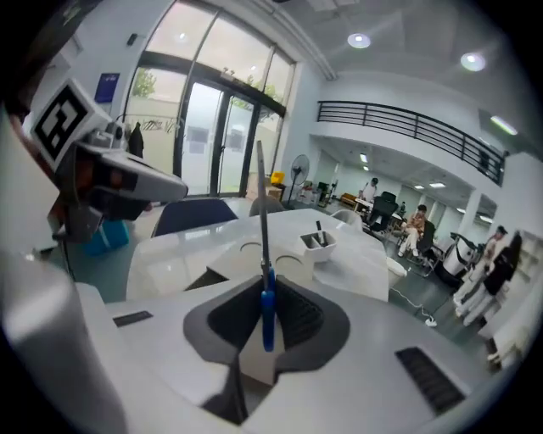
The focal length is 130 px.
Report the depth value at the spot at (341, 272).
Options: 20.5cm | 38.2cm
38.2cm

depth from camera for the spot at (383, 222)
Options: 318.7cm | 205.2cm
205.2cm

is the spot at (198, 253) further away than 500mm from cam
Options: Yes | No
No

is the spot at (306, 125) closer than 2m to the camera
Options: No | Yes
No

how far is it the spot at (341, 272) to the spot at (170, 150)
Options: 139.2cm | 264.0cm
264.0cm

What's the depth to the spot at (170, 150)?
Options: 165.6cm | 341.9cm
165.6cm

